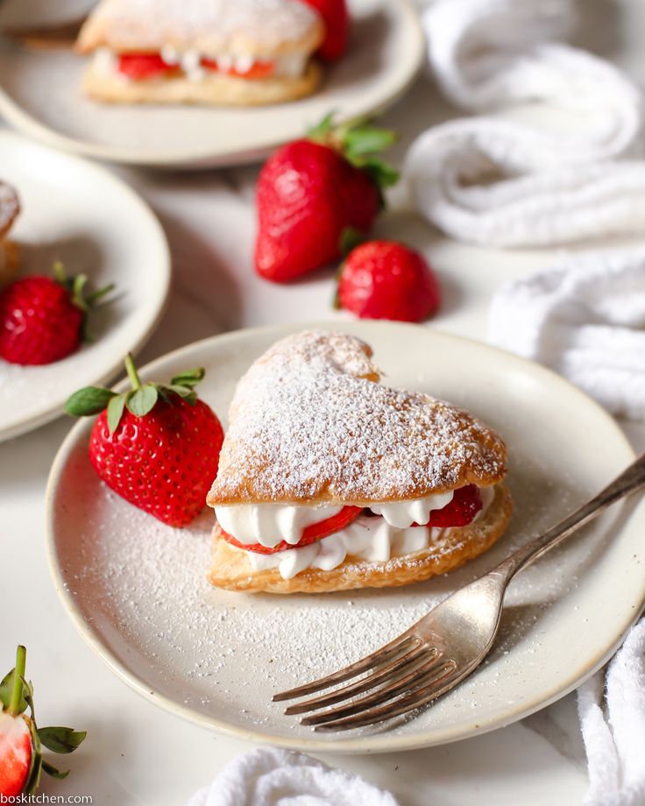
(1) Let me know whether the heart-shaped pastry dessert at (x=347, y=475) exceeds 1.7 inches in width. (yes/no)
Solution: Yes
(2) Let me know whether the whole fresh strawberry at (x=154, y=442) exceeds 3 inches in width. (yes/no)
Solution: No
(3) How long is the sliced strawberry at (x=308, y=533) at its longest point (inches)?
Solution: 1.6 inches
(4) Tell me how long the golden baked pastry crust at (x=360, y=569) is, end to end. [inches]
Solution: 3.4 inches
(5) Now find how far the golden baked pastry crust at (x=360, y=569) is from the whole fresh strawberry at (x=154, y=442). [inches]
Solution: 2.9 inches
